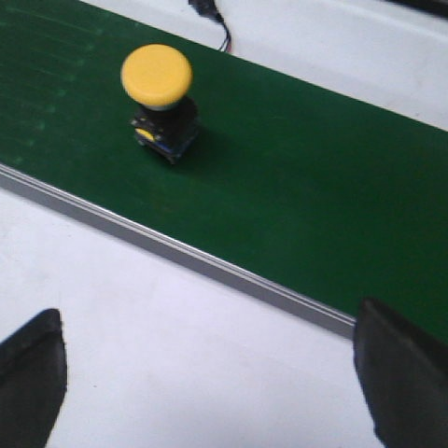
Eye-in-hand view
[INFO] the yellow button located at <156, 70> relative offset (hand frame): left 3.0 centimeters; up 5.6 centimeters; forward 15.3 centimeters
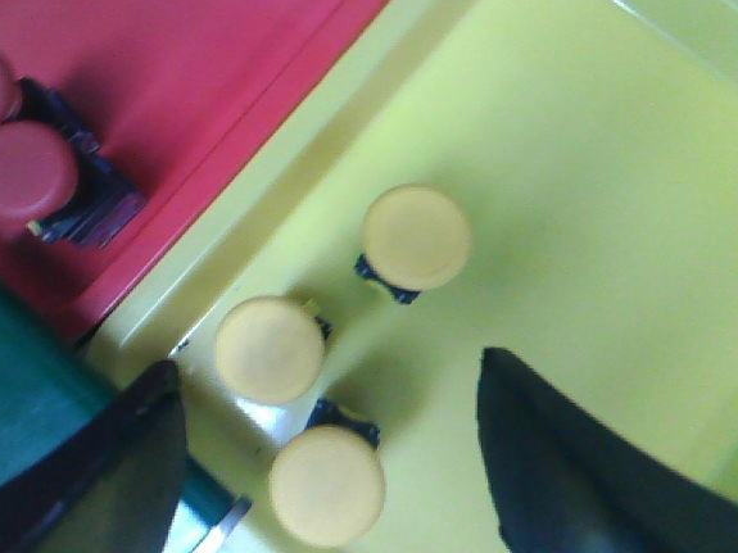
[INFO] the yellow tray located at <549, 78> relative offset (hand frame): right 10.3 centimeters; up 3.2 centimeters; forward 21.4 centimeters
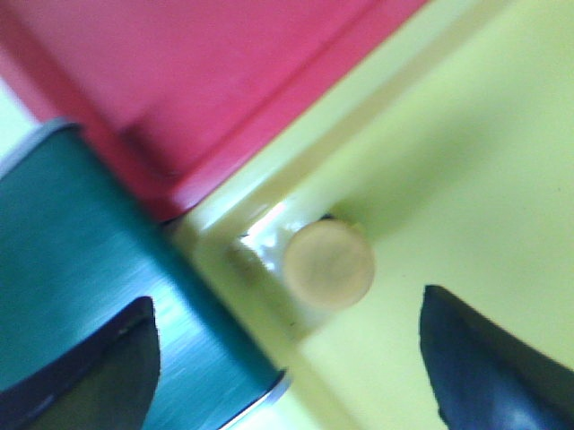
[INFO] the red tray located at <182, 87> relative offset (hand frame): left 6.4 centimeters; up 4.4 centimeters; forward 16.8 centimeters
